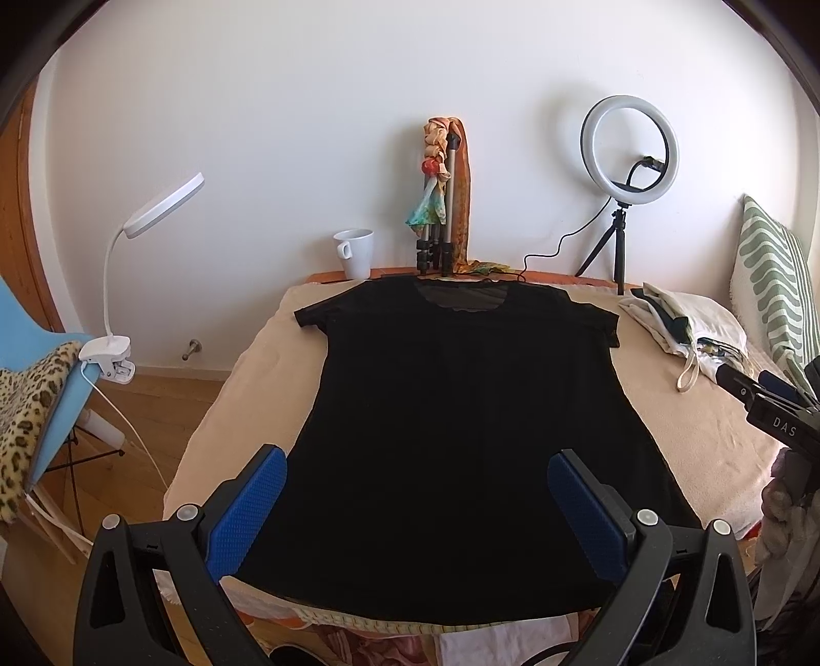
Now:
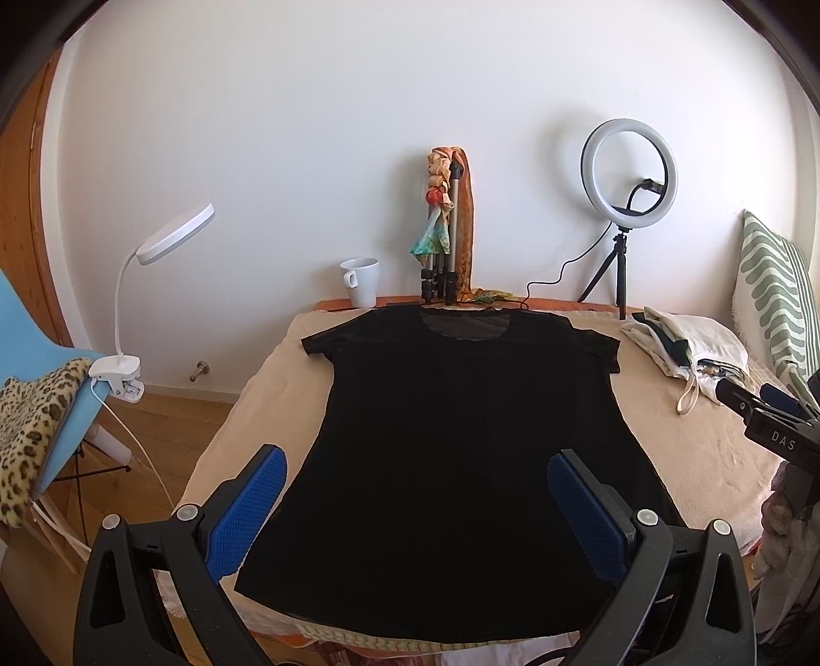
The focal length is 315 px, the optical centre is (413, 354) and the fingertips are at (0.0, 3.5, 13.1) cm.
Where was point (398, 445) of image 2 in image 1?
[395, 419]
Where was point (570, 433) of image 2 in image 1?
[569, 410]
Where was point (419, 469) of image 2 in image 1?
[418, 444]
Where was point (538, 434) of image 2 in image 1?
[538, 408]
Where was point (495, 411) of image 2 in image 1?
[495, 384]
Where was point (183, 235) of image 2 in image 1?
[171, 205]
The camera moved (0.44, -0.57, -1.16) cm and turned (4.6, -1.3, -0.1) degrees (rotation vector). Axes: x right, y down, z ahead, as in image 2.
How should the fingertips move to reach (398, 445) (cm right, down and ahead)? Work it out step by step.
In image 1: (395, 419)
Lens distortion: small
Corrected for the turn = (395, 419) rotated by (-4.6, 1.3, 0.1) degrees = (402, 446)
Shift in x = 402 - 398 = 4 px, too small to triangulate
Depth: about 32.0 cm
Right of the camera: about -1.6 cm
Down from the camera: about 9.6 cm
From the fingertips = (right, down, depth) - fingertips = (-1.6, 9.6, 32.0) - (0.0, 3.5, 13.1) = (-1.6, 6.1, 18.9) cm
Is that point where the fingertips would close? no
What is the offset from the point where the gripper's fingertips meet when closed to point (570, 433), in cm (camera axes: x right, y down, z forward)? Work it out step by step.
In image 1: (569, 410)
Lens distortion: too large to triangulate
Depth: about 31.7 cm
Right of the camera: about 17.8 cm
Down from the camera: about 9.0 cm
From the fingertips = (right, down, depth) - fingertips = (17.8, 9.0, 31.7) - (0.0, 3.5, 13.1) = (17.8, 5.5, 18.6) cm
Is that point where the fingertips would close? no
